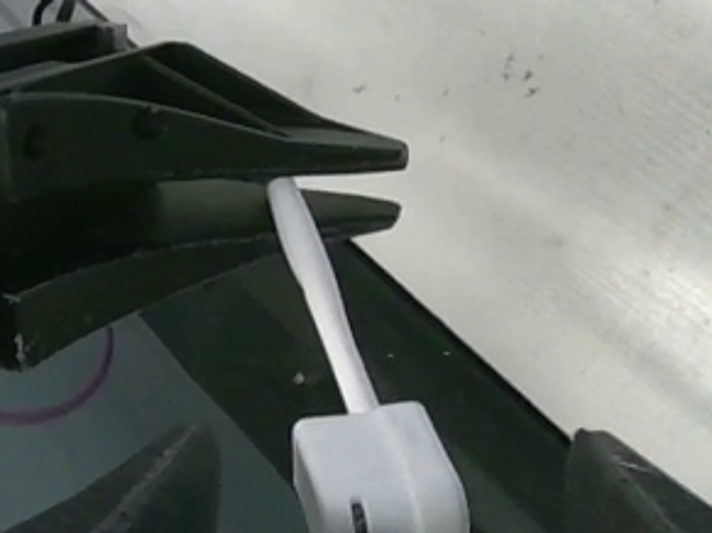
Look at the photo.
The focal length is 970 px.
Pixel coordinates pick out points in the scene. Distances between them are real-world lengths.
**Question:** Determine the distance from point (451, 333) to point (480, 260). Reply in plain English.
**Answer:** As the crow flies, point (451, 333) to point (480, 260) is 4.0 centimetres.

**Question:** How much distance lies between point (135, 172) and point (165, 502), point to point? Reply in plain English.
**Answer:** Straight-line distance, point (135, 172) to point (165, 502): 13.8 centimetres.

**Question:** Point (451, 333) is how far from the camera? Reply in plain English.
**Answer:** The image puts point (451, 333) at a depth of 46.3 centimetres.

